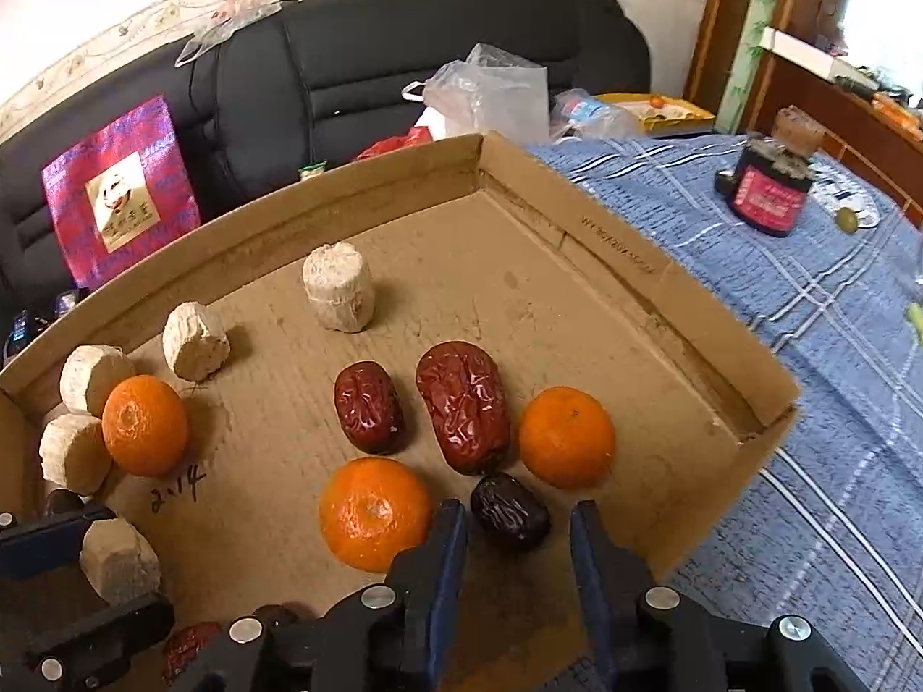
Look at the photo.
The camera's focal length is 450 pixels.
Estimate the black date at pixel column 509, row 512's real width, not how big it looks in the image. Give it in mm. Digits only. 26
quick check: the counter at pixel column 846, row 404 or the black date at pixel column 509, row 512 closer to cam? black date
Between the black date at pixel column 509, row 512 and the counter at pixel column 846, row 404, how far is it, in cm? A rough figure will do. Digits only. 16
